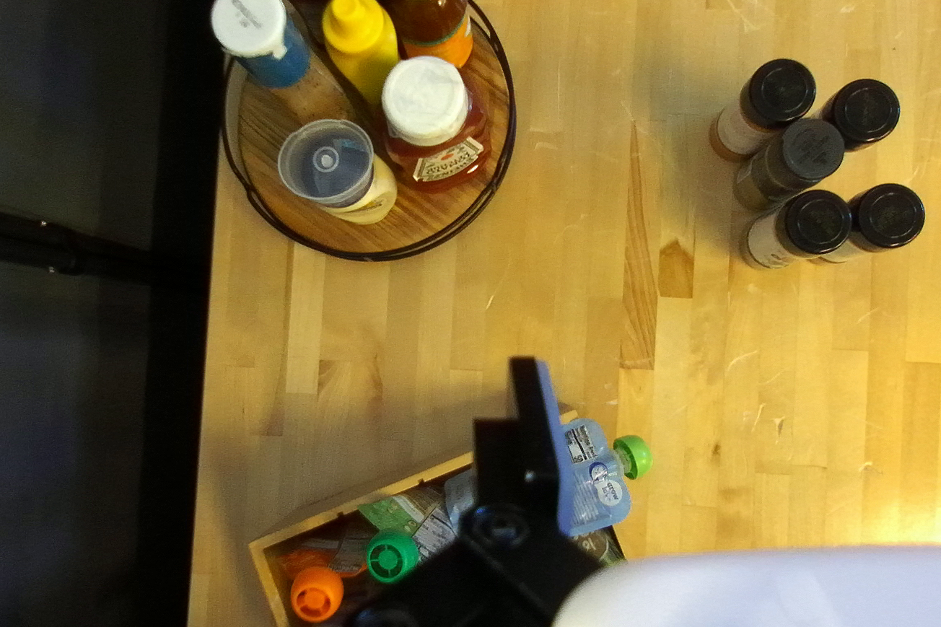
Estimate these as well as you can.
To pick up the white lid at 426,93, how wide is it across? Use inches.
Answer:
about 2.0 in
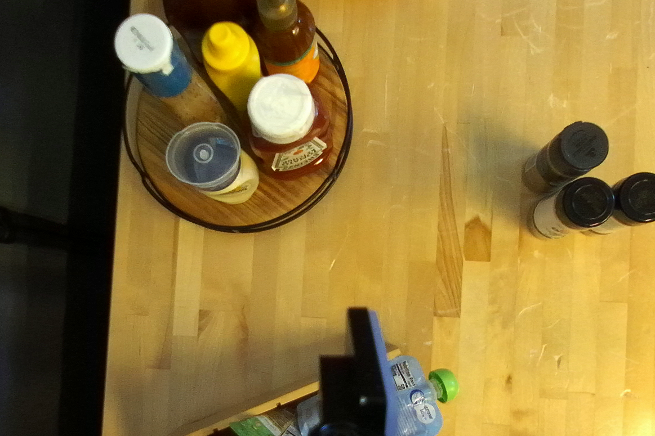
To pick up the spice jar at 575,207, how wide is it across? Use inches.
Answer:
about 1.6 in
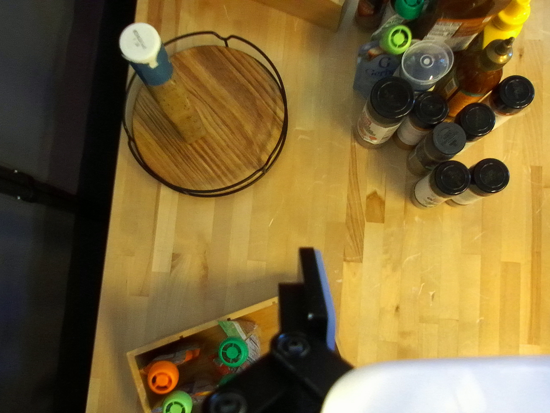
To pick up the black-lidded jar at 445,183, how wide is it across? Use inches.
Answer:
about 1.6 in
